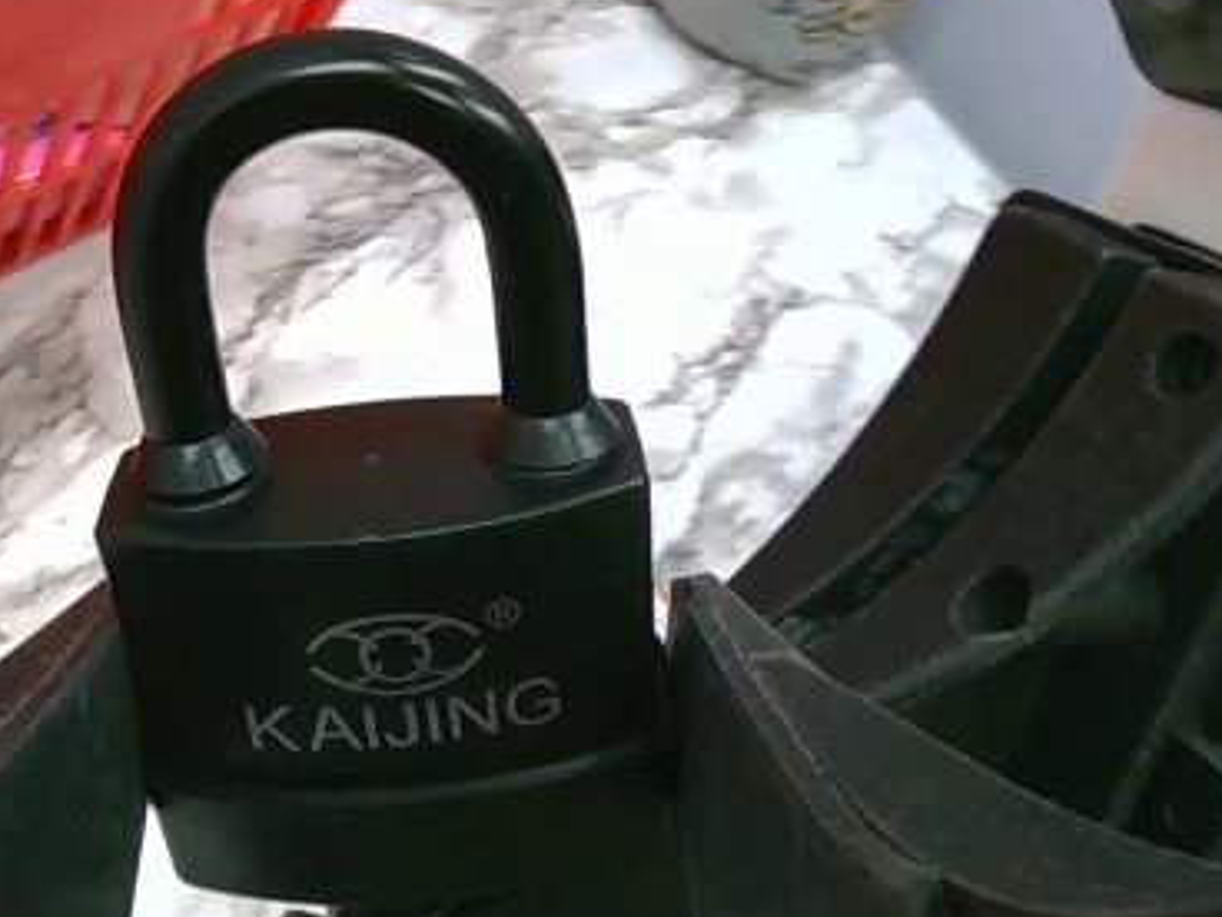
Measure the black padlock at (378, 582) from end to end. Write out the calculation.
Physical size: about 8.4 cm
Edge pixels: (335, 33), (404, 900)
Size in the image = sqrt((404 - 335)^2 + (900 - 33)^2) = 870 px
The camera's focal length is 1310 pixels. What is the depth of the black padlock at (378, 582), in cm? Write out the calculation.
Distance = focal length * physical size / size in the image = 1310 * 8.4 / 870 = 12.6 cm
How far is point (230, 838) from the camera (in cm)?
13.1
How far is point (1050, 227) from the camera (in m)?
0.162
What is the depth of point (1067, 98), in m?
0.622
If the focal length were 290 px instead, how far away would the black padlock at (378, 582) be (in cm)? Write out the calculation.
Distance = focal length * physical size / size in the image = 290 * 8.4 / 870 = 2.8 cm
